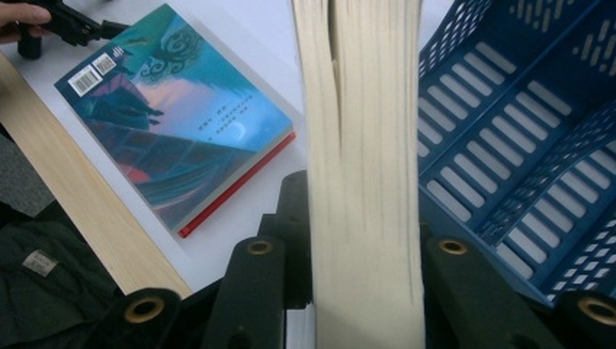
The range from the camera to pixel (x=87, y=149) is 39 cm.
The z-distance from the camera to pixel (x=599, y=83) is 35 cm.
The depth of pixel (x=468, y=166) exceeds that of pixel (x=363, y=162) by 30 cm.
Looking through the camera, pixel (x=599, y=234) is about 32 cm away.
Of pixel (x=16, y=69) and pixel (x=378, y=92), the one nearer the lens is pixel (x=378, y=92).
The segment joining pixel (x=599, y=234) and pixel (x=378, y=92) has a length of 38 cm.
